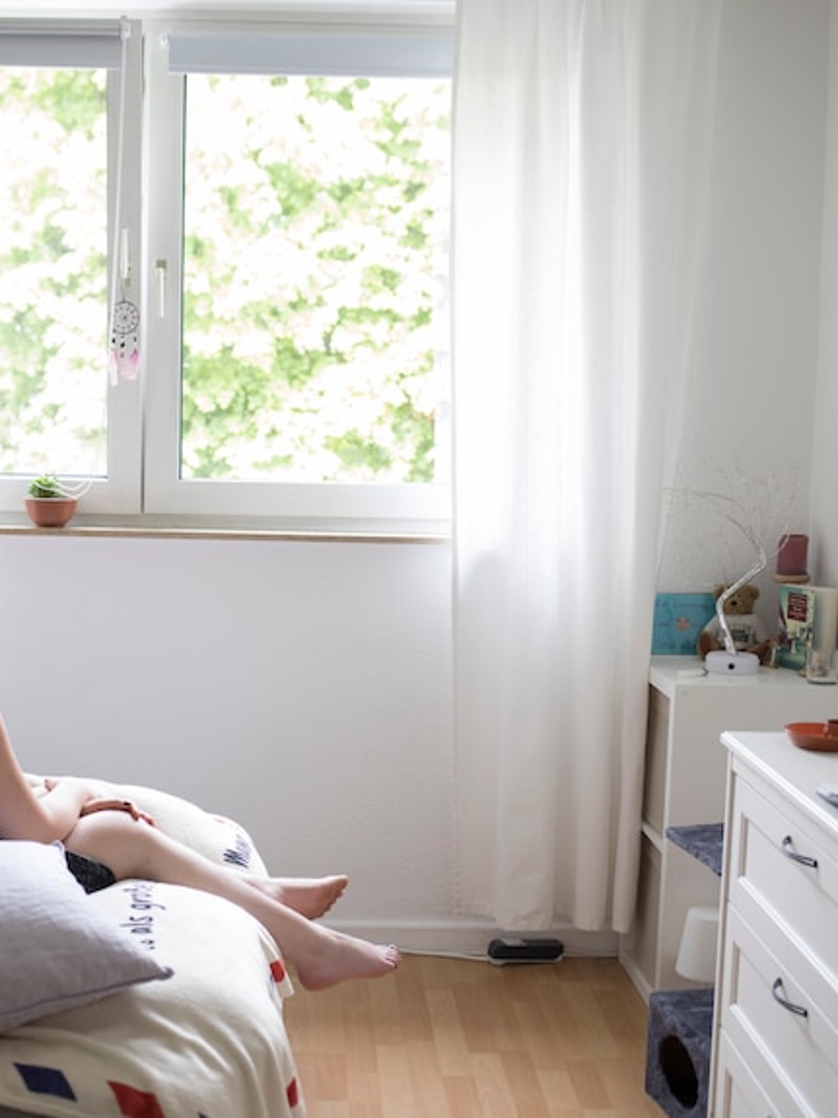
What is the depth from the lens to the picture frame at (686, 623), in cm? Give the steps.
Edges: (653, 618), (713, 618)
Physical size parallel to the image plane: about 13.2 cm
Apparent size = 713 - 653 = 60 px
Focal length: about 1410 px
Depth = focal length * physical size / apparent size = 1410 * 13.2 / 60 = 310.2 cm
